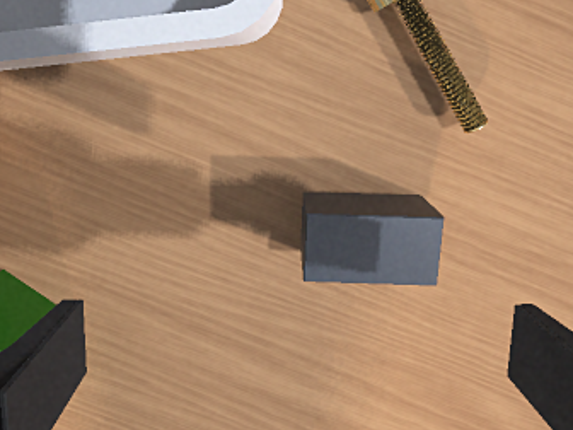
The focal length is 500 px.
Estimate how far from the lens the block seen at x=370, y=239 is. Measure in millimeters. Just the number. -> 188
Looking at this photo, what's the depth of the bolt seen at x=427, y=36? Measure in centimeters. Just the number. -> 18.0
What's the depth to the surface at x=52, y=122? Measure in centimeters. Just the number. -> 20.4
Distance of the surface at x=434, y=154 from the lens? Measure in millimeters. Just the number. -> 210
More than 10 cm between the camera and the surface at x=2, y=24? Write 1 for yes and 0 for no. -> 1
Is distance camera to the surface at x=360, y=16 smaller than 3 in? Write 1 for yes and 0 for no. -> 0
